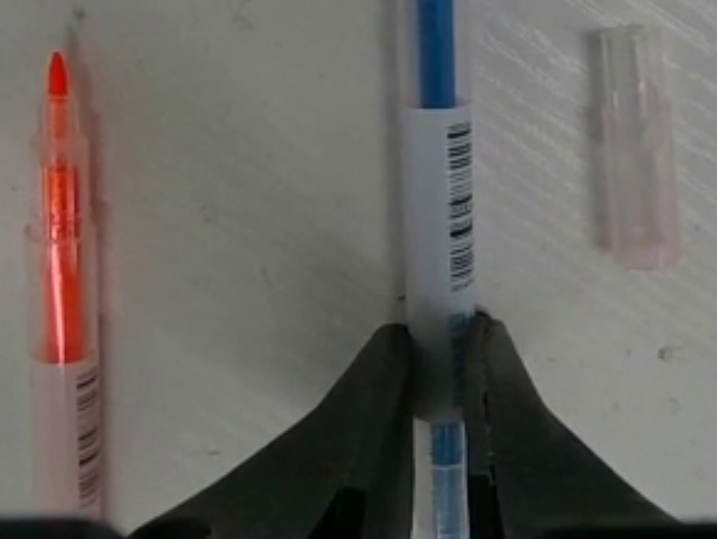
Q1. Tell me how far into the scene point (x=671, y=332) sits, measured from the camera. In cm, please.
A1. about 14.6 centimetres

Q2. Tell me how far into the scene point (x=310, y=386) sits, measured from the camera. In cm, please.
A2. about 15.7 centimetres

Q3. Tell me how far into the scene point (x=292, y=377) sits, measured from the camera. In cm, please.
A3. about 15.7 centimetres

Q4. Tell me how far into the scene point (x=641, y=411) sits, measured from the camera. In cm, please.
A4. about 15.2 centimetres

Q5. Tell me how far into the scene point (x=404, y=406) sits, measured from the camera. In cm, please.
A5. about 10.8 centimetres

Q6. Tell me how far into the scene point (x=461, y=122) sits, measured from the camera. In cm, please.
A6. about 13.4 centimetres

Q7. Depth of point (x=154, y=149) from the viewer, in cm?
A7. about 14.5 centimetres

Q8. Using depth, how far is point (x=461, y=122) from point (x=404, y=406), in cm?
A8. about 4.5 centimetres

